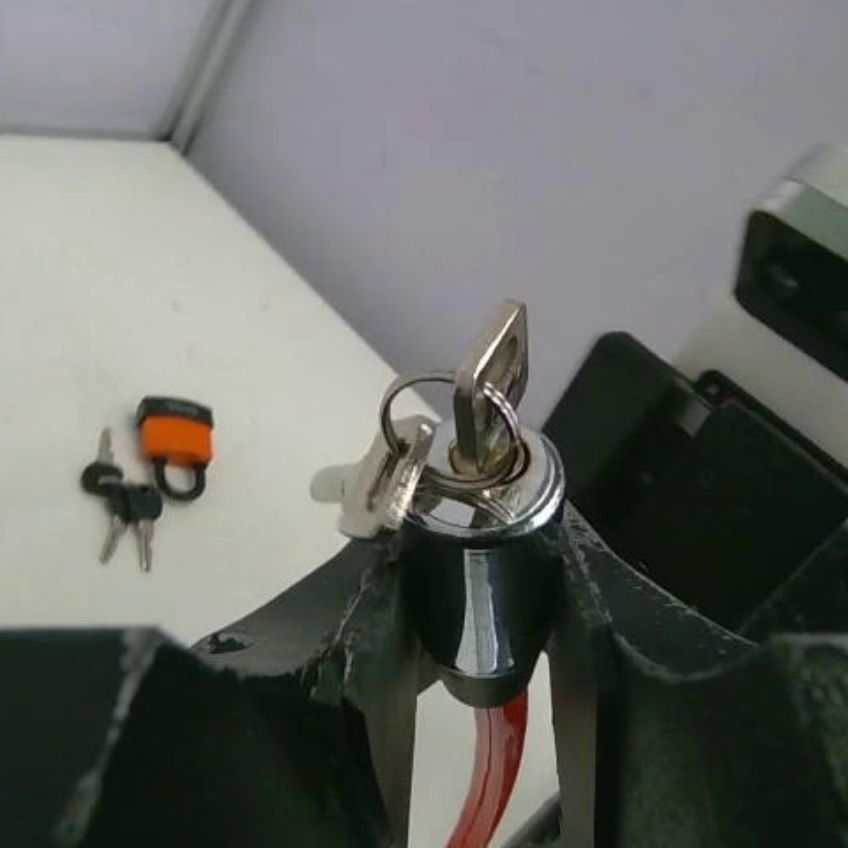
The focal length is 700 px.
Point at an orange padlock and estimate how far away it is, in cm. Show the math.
Pixel: (174, 424)
Opposite edges: (142, 447), (210, 451)
Span in pixels = √((210 - 142)² + (451 - 447)²) = 68 px
Real span ≈ 4.1 cm
Depth = focal length · real span / span in pixels = 700 · 4.1 / 68 = 42.2 cm
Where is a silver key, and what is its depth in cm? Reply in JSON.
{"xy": [495, 361], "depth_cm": 9.9}
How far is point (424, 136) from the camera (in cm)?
65.0
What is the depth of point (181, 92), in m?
0.71
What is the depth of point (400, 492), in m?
0.10
